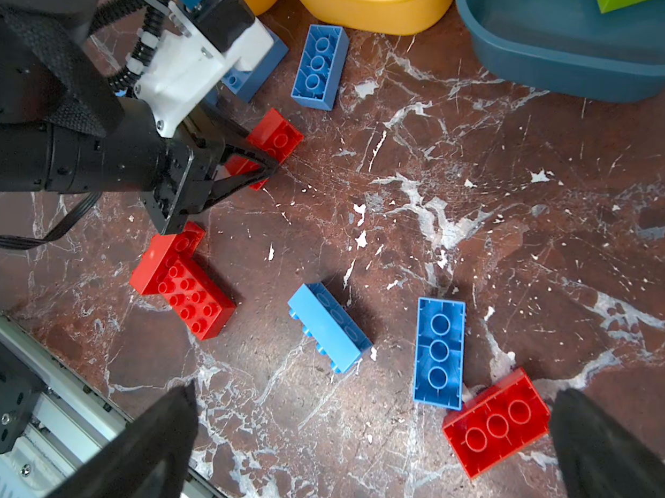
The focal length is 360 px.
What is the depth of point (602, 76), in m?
0.213
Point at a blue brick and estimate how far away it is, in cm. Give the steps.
Position in the image: (341, 338)
Opposite edges: (298, 289), (356, 361)
Size in the image = √((356 − 298)² + (361 − 289)²) = 92 px
True size ≈ 6.3 cm
Distance from the camera = focal length × true size / size in the image = 360 × 6.3 / 92 = 24.7 cm
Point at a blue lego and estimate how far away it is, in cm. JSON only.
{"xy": [323, 60], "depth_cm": 31.0}
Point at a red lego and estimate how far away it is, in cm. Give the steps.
Position in the image: (505, 418)
Opposite edges: (454, 451), (539, 396)
Size in the image = √((539 − 454)² + (451 − 396)²) = 101 px
True size ≈ 6.3 cm
Distance from the camera = focal length × true size / size in the image = 360 × 6.3 / 101 = 22.5 cm
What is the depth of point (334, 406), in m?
0.279
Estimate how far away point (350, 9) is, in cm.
28.4
